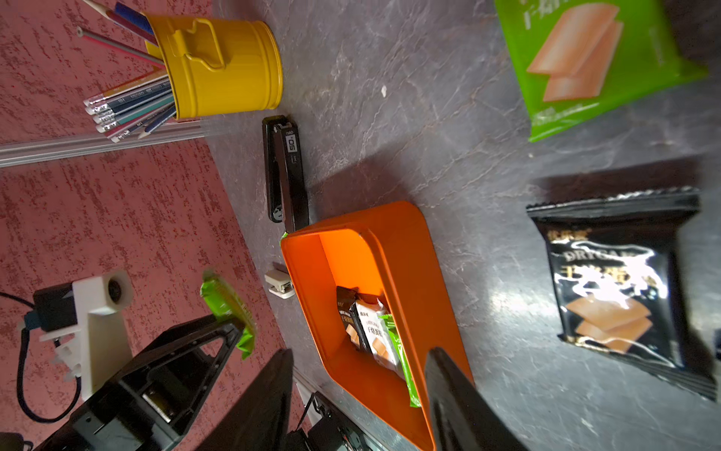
To center on the black packet seen at column 346, row 295, the arm must translate left.
To be level with the black packet seen at column 346, row 295, the gripper must still advance 7.6 inches.
From the end effector fingertips to the green packet seen at column 221, row 298 it is 6.7 inches.
